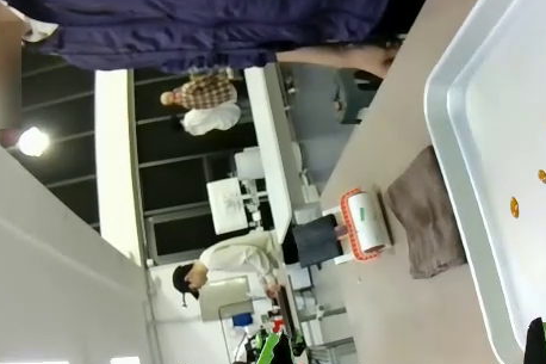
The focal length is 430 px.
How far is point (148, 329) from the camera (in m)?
5.317
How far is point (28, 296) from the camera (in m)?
2.417
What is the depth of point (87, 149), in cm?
527.1
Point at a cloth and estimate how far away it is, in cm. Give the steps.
Location: (417, 197)
Endpoints: (407, 168), (442, 273)
Apparent size = √((442 - 407)² + (273 - 168)²) = 111 px
Physical size ≈ 16.1 cm
Distance from the camera = focal length × physical size / apparent size = 430 × 16.1 / 111 = 62.4 cm
